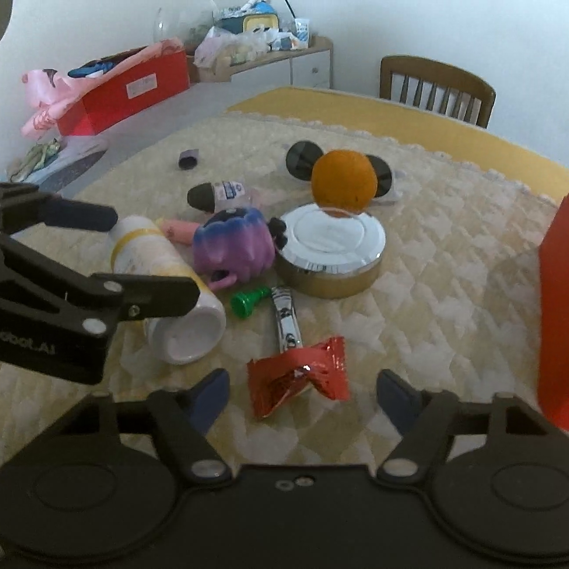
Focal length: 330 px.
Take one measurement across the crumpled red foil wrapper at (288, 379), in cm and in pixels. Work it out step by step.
Actual span ≈ 5.0 cm
Edges: (249, 388), (345, 367)
Span in the image = √((345 - 249)² + (388 - 367)²) = 98 px
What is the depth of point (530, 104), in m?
0.76
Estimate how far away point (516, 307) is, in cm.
19.8
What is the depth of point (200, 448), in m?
0.06
